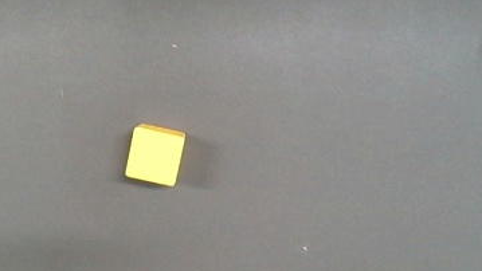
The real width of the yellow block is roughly 48mm.
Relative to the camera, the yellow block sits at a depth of 502mm.
